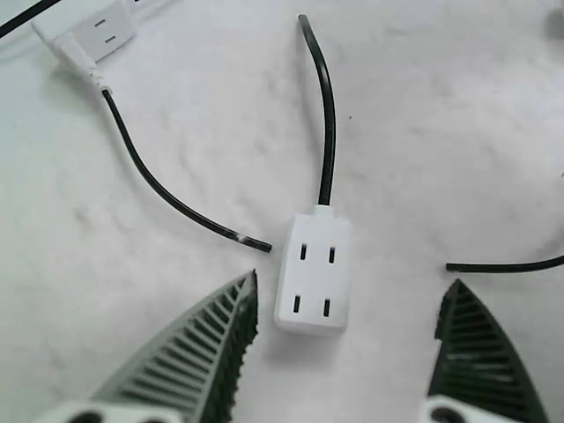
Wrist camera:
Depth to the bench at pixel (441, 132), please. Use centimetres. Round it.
20

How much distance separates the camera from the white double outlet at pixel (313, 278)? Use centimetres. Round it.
16

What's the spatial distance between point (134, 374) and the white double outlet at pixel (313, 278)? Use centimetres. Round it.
9

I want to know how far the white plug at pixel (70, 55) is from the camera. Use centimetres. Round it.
22

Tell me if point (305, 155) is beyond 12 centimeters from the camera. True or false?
True

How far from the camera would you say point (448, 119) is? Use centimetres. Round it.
20

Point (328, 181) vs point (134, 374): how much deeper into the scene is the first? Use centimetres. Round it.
11

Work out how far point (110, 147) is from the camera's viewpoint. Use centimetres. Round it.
22

